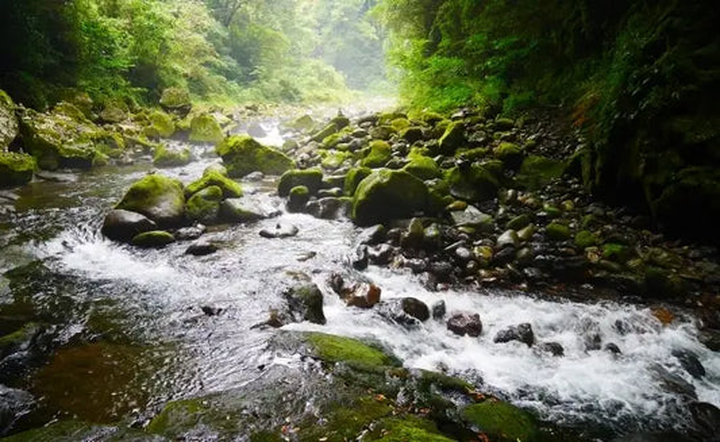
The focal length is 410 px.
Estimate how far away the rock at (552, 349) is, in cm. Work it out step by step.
Edges: (541, 343), (564, 354)
Actual size ≈ 27.6 cm
Size in the image = √((564 - 541)² + (354 - 343)²) = 25 px
Distance = focal length × actual size / size in the image = 410 × 27.6 / 25 = 452.6 cm
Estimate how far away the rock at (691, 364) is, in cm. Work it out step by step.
Edges: (678, 349), (701, 377)
Actual size ≈ 36.3 cm
Size in the image = √((701 - 678)² + (377 - 349)²) = 36 px
Distance = focal length × actual size / size in the image = 410 × 36.3 / 36 = 413.4 cm
